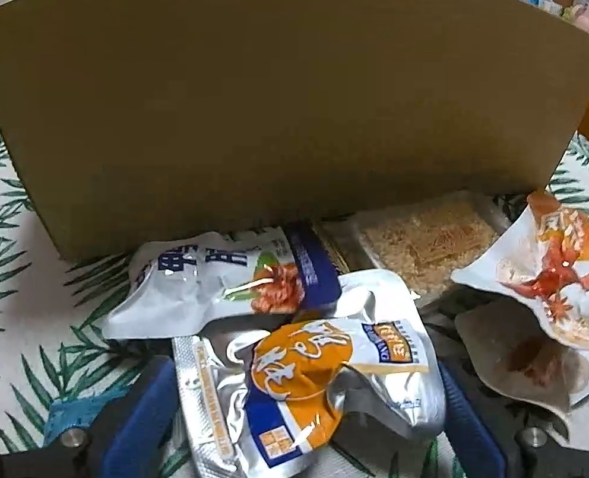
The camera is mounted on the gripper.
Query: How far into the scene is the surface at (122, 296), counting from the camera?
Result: 5.7 inches
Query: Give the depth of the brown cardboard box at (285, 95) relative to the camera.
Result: 4.9 inches
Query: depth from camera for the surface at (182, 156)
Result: 5.2 inches
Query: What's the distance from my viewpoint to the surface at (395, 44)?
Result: 4.6 inches
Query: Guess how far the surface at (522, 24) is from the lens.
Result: 4.6 inches
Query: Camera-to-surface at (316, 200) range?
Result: 6.7 inches
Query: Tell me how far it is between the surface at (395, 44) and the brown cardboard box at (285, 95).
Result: 1.8 inches
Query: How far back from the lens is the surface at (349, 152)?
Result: 6.0 inches
